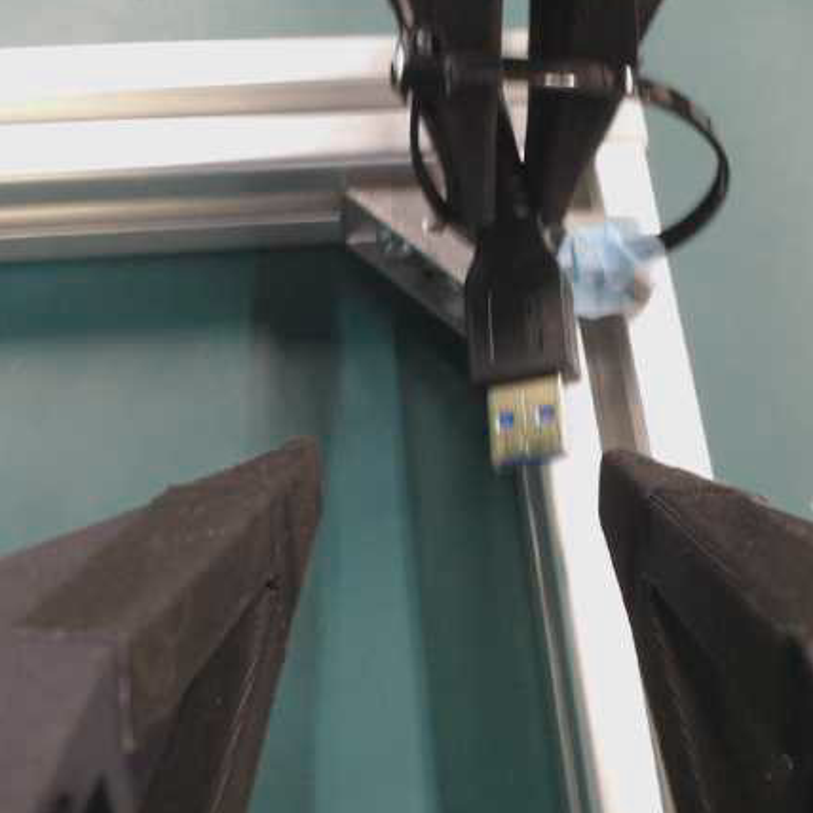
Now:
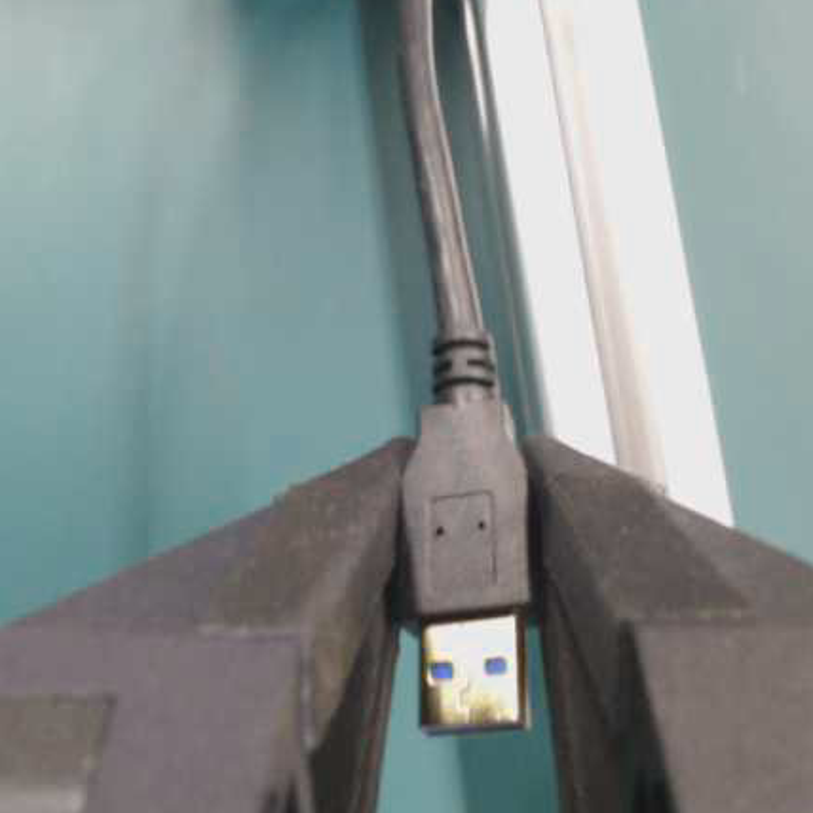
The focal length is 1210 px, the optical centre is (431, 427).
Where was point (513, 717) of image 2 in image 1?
moved
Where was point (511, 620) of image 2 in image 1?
moved
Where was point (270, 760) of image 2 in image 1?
on the gripper
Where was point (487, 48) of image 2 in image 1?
[550, 522]
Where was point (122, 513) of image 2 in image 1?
out of view
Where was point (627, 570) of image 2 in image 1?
on the gripper
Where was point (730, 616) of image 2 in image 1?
on the gripper
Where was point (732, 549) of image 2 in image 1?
on the gripper
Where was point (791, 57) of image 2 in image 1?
out of view
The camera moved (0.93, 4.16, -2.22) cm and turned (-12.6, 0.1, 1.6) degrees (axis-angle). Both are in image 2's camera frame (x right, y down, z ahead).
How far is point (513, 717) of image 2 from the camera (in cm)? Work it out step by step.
Match in image 1: it moved, so can't triangulate
Depth by eye ≈ 12.2 cm
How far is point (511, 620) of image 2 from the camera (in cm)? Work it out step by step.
Match in image 1: it moved, so can't triangulate
Depth by eye ≈ 12.6 cm
